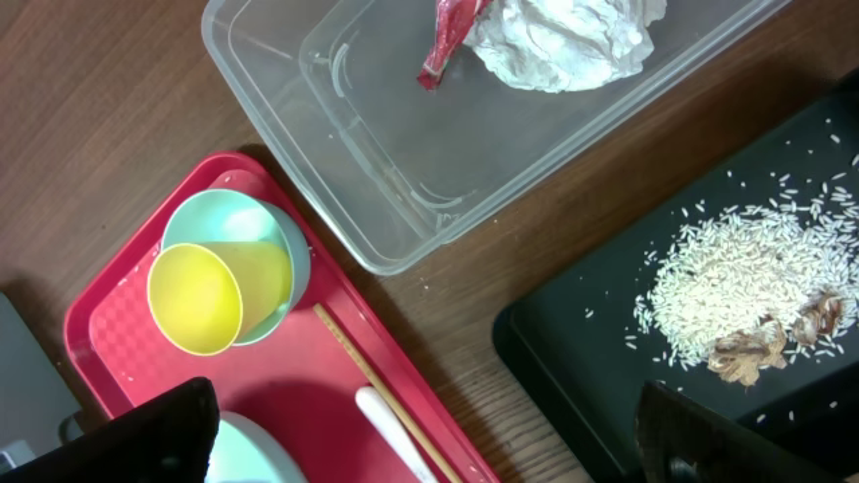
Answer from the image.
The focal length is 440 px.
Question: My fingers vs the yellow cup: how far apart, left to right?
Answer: 14.6 centimeters left

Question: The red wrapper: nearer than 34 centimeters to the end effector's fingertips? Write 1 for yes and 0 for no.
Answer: 1

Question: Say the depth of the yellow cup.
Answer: 30.6 centimeters

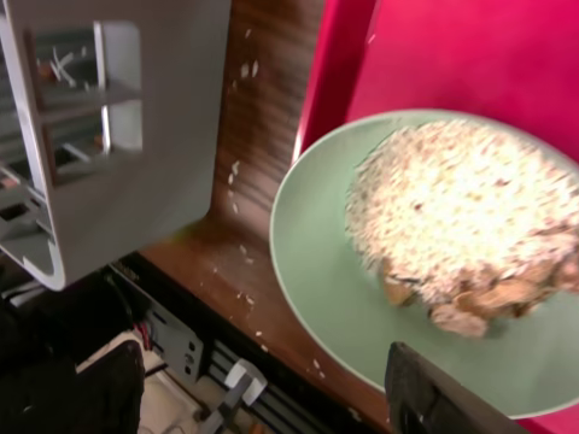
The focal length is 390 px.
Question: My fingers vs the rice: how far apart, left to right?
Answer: 7.7 centimeters right

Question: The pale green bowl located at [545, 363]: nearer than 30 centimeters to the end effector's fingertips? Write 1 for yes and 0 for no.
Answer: 1

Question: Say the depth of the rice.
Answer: 15.5 centimeters

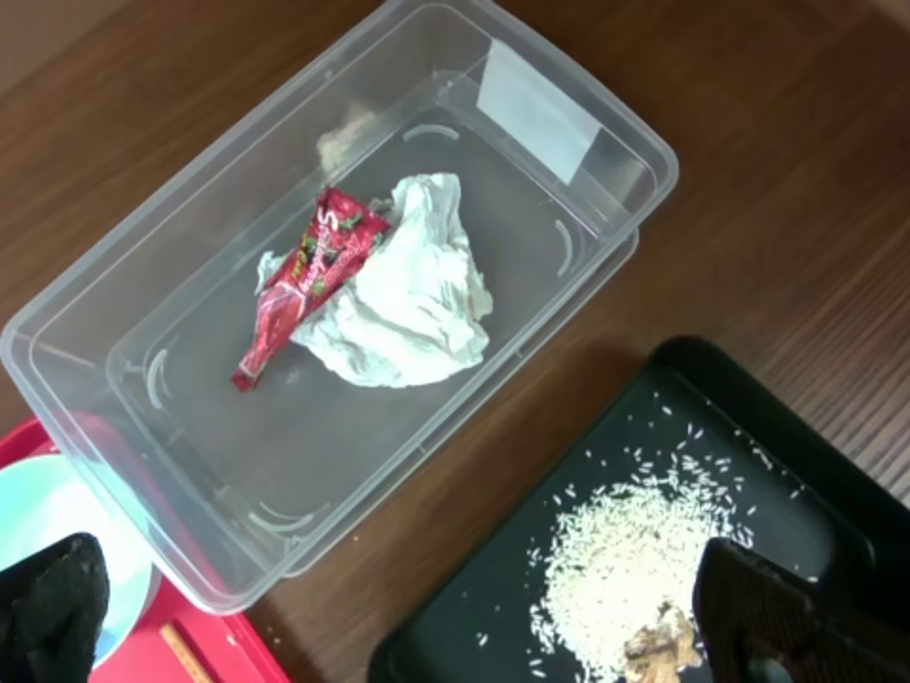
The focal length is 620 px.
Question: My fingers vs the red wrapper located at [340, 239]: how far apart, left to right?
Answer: 3.9 centimeters left

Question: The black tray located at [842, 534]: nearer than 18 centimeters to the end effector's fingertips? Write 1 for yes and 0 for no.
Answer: 0

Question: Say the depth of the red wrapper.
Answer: 38.0 centimeters

